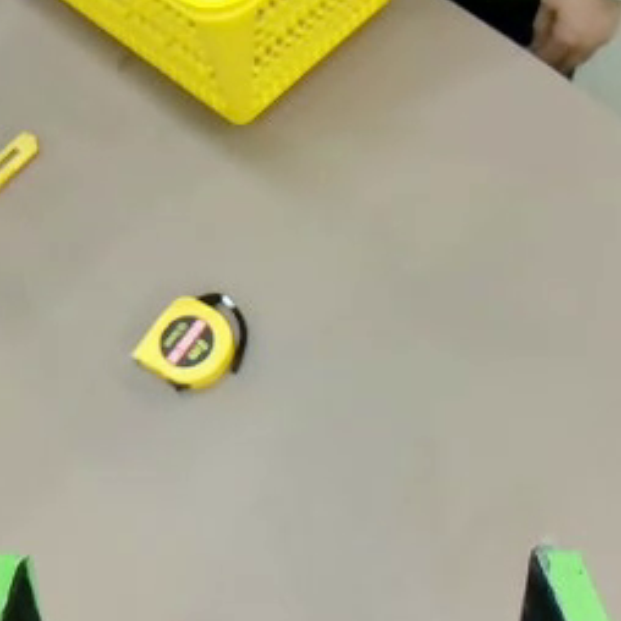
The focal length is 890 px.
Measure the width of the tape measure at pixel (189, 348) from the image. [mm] 73 mm
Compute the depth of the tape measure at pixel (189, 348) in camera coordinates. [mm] 610 mm
